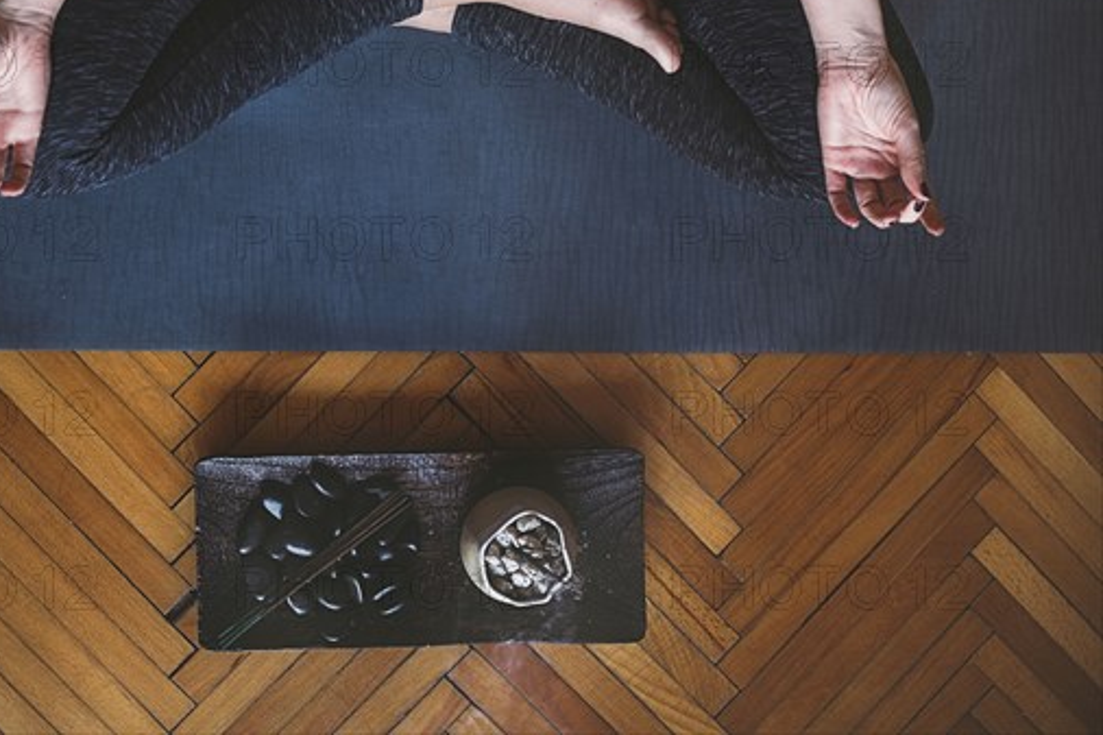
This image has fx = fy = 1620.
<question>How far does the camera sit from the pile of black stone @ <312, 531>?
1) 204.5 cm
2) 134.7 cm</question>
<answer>2)</answer>
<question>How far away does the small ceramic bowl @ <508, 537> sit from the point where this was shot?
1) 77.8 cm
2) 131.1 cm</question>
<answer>2)</answer>
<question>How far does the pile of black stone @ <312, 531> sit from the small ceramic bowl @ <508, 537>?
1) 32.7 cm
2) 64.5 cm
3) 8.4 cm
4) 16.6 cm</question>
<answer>4)</answer>
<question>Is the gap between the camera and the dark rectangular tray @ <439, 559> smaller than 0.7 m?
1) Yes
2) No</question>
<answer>2)</answer>
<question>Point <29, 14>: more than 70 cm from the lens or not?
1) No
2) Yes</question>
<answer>2)</answer>
